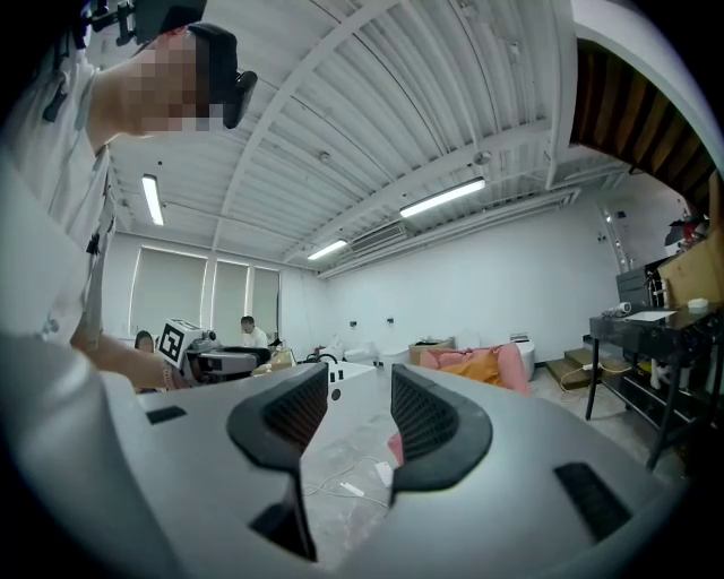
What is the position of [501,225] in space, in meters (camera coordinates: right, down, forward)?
(2.547, -1.132, 2.456)

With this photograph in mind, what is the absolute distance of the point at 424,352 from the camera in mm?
1120

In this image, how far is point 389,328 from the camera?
3.847m

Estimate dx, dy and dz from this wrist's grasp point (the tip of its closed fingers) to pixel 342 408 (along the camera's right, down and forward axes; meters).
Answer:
(-0.160, 1.077, 1.299)

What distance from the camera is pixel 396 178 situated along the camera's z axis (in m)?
2.074

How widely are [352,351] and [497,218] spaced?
12.735 ft

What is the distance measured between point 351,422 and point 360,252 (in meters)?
3.363

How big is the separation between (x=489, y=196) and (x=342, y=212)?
2556 millimetres

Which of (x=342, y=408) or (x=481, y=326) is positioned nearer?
(x=342, y=408)

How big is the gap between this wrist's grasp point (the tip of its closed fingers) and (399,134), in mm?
2195

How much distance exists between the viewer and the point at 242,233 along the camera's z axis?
10.081 ft

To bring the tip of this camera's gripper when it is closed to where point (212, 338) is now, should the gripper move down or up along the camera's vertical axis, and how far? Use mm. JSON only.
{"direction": "down", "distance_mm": 43}

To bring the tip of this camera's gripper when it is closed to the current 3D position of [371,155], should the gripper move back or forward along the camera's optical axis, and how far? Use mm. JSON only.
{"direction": "forward", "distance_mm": 1592}

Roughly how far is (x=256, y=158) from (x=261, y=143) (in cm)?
24.3

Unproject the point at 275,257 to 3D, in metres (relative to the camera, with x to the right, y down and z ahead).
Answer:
(-2.229, -0.823, 4.203)

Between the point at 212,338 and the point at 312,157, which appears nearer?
the point at 212,338

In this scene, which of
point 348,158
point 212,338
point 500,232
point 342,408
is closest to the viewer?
point 212,338

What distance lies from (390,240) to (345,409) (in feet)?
9.803

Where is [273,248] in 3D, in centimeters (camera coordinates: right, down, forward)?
(-216.5, -100.5, 394.1)

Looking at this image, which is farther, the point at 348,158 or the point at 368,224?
the point at 368,224

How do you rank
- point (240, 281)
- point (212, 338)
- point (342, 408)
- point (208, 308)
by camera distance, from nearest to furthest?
point (212, 338)
point (342, 408)
point (208, 308)
point (240, 281)

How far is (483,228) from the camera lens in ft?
8.785

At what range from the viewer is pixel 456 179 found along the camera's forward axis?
2.007m

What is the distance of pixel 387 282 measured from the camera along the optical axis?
4.015 meters

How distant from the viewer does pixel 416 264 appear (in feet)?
11.692

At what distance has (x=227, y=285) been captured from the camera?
3541 millimetres

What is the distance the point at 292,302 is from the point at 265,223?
2399mm
